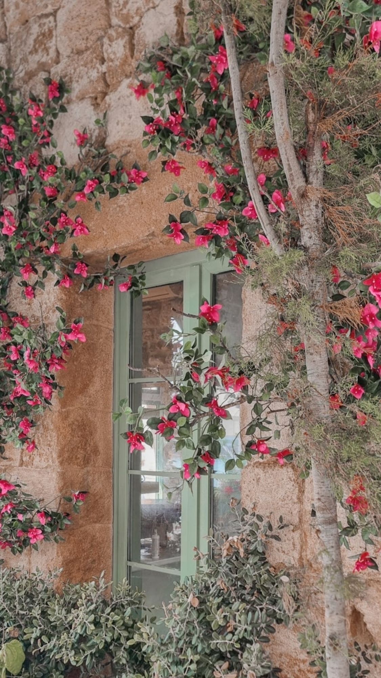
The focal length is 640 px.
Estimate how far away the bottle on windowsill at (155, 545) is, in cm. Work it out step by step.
Edges: (155, 529), (155, 560)
Real size ≈ 12.5 cm
Apparent size = 560 - 529 = 31 px
Depth = focal length * real size / apparent size = 640 * 12.5 / 31 = 258.1 cm
